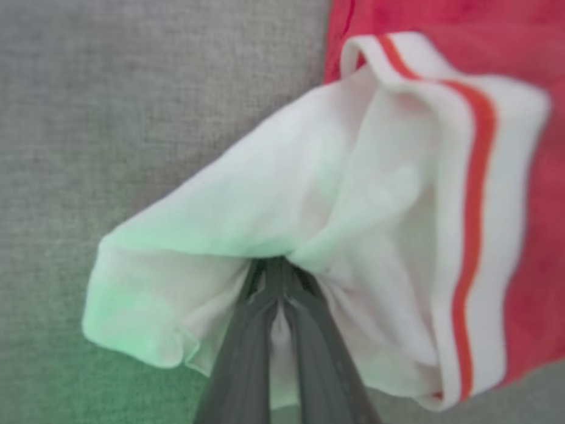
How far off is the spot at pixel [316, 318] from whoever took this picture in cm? 7
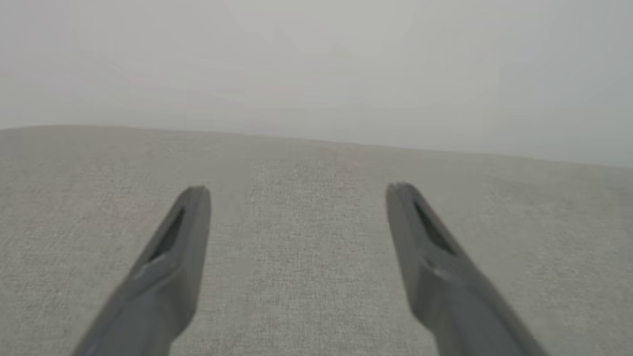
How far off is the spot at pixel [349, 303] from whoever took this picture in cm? 28
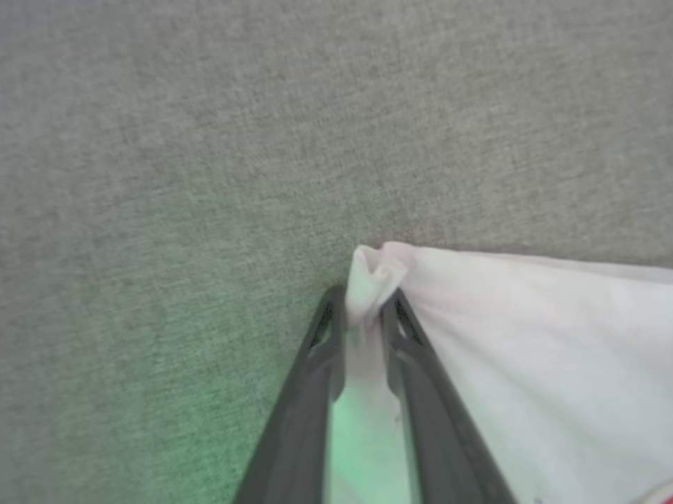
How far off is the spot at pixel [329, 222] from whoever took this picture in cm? 10
